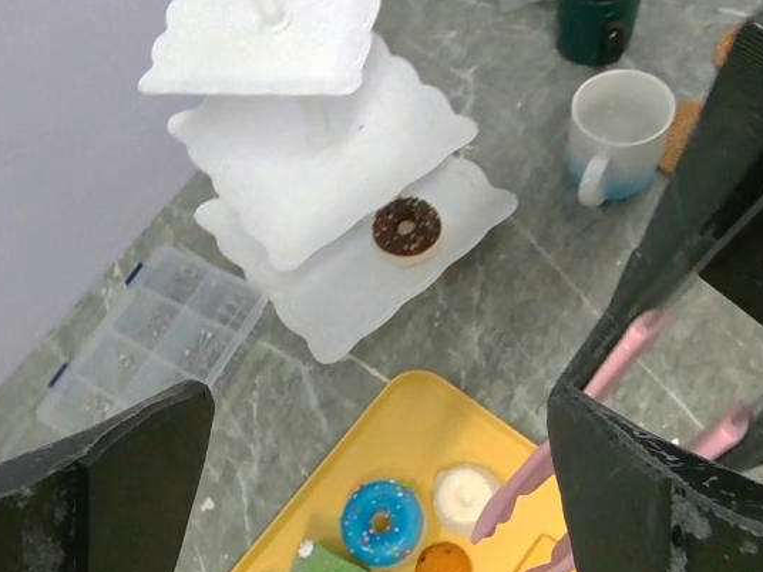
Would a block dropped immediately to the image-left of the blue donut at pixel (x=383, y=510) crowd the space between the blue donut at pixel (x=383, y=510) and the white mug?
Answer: no
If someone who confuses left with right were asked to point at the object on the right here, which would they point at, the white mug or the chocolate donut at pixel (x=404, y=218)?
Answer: the chocolate donut
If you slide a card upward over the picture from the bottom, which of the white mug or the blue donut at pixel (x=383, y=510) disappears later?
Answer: the white mug
